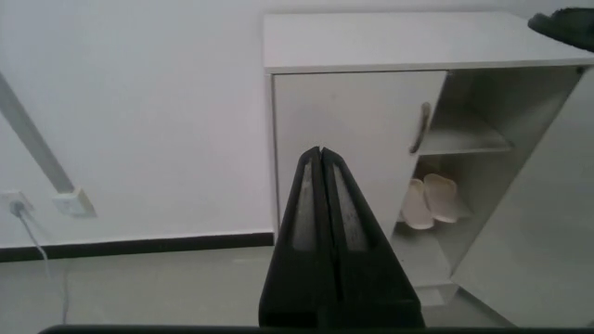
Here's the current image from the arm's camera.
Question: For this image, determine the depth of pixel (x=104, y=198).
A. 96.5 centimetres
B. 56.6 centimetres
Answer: A

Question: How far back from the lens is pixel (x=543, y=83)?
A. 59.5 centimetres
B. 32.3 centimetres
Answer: A

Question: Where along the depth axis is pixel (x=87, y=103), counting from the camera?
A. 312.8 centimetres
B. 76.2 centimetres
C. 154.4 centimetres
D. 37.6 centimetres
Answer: B

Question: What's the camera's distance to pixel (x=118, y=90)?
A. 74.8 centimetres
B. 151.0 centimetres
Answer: A

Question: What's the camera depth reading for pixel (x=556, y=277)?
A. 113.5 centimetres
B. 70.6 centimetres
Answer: B

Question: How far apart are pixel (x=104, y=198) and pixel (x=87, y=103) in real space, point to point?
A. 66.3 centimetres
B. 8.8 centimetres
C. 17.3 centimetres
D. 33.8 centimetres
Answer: D

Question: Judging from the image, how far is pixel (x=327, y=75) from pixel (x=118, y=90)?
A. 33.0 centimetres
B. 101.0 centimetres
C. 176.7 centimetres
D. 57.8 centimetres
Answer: D

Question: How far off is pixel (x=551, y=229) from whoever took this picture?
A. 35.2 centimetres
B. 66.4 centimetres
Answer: B

